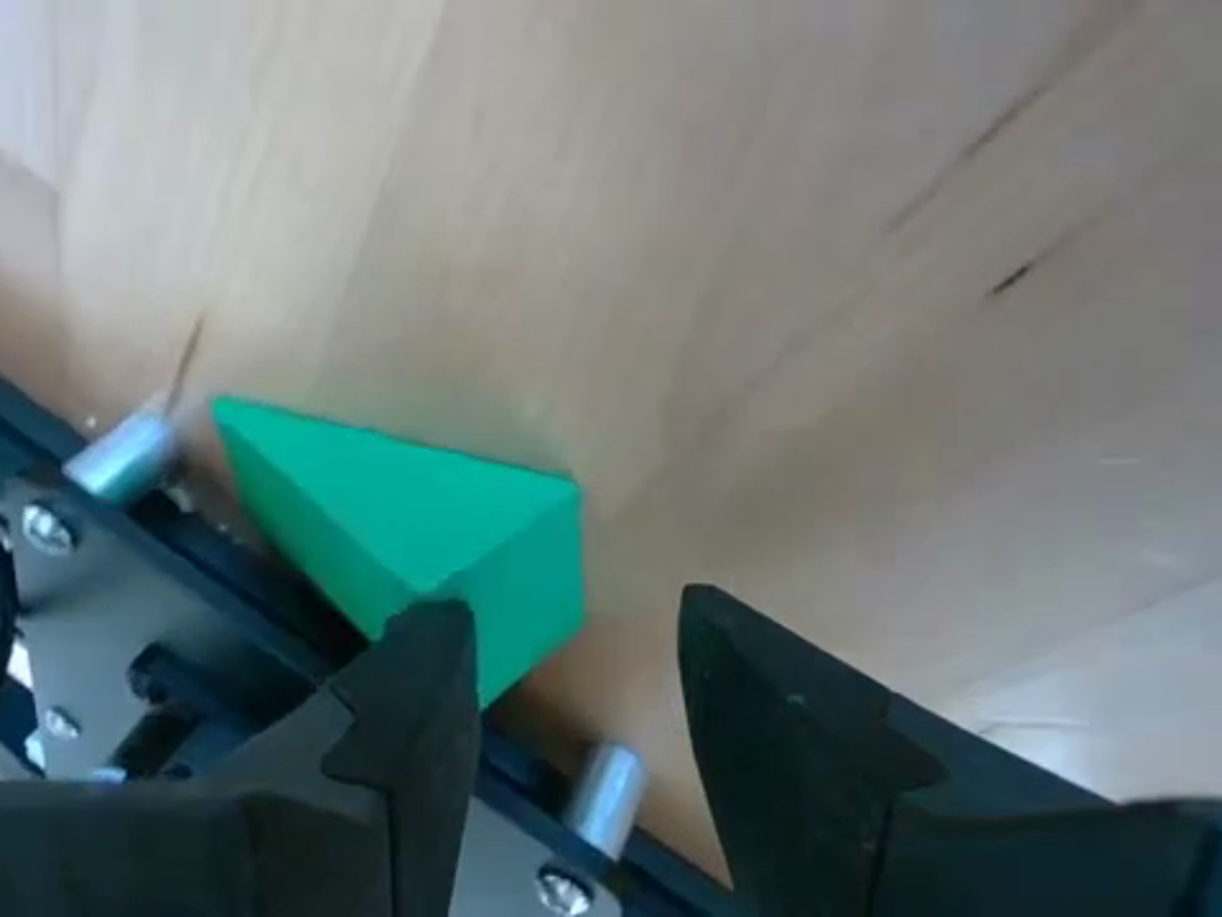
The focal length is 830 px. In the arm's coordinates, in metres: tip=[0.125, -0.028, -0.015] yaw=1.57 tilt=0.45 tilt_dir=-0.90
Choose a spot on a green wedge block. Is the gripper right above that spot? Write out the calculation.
Green wedge block: at (416, 533)
Spot straight below the gripper: (589, 569)
Error right in the image ≈ -0.021 m
Error up in the image ≈ 0.008 m
Image right, in the arm's axes = (cos(yaw), sin(yaw)) = (cos(1.57), sin(1.57)) = (0.001, 1.000)
Image up, in the arm's axes = (-sin(yaw), cos(yaw)) = (-1.000, 0.001)
Move = error right · image right + error up · image up = -0.021 · (0.001, 1.000) + 0.008 · (-1.000, 0.001) = (-0.008, -0.021) m
Target = tip + move = (0.125, -0.028) + (-0.008, -0.021) = (0.117, -0.049) m
Distance to move = √((-0.008)² + (-0.021)²) = 0.022 m
Lined up (within 0.02 m)? 0.022 ≥ 0.02, so no
